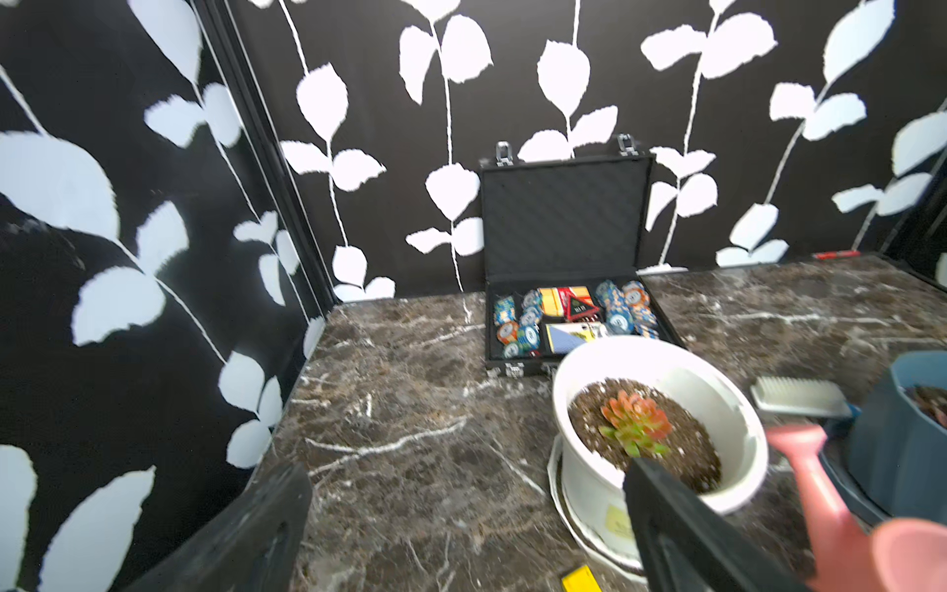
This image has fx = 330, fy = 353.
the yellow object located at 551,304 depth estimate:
59.2 centimeters
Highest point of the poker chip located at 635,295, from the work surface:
3.6 centimeters
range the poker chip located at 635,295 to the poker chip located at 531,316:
18.6 centimeters
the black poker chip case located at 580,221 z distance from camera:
60.2 centimeters
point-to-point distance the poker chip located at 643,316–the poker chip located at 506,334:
22.2 centimeters
